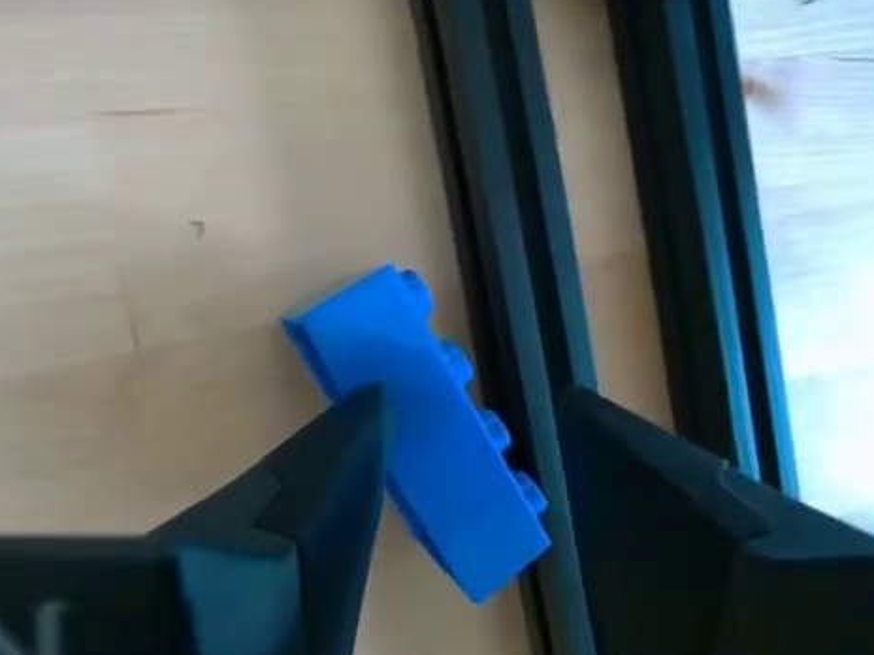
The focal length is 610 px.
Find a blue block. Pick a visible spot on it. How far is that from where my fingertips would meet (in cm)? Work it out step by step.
Where the fingertips would meet: pixel (472, 425), depth ≈ 10.9 cm
Blue block: pixel (468, 503), depth ≈ 11.5 cm
Forward = object depth − fingertip depth = 11.5 − 10.9 = 0.6 cm
Right of the fingertips ≈ 0.0 cm
Down from the fingertips ≈ 1.6 cm
Straight-line distance = √(forward² + right² + down²) = √(0.6² + 0.0² + 1.6²) = 1.7 cm
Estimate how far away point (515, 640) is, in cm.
14.8
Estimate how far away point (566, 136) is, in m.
0.152
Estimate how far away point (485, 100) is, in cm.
13.4
